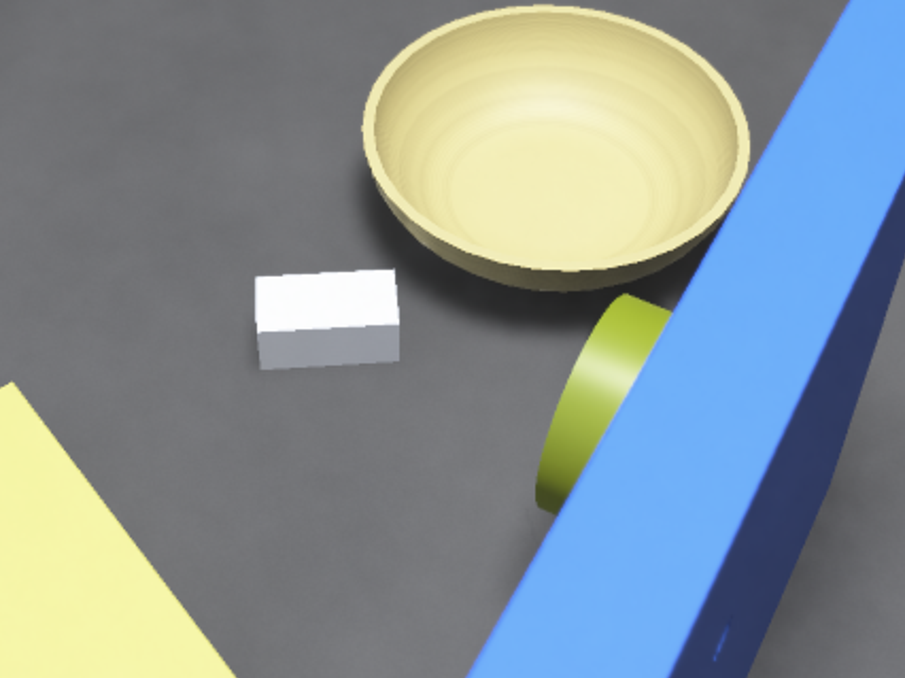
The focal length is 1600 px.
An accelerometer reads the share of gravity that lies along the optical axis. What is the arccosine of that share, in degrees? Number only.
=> 39
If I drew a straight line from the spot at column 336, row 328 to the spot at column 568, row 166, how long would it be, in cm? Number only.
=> 9.4
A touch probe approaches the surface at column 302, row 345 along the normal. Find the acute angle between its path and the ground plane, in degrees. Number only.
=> 0
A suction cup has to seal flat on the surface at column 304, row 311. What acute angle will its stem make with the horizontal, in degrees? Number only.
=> 90
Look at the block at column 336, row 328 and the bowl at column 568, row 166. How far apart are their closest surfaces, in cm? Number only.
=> 1.0
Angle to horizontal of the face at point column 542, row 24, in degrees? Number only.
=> 76
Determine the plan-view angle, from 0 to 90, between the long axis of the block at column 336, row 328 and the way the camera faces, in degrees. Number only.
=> 83
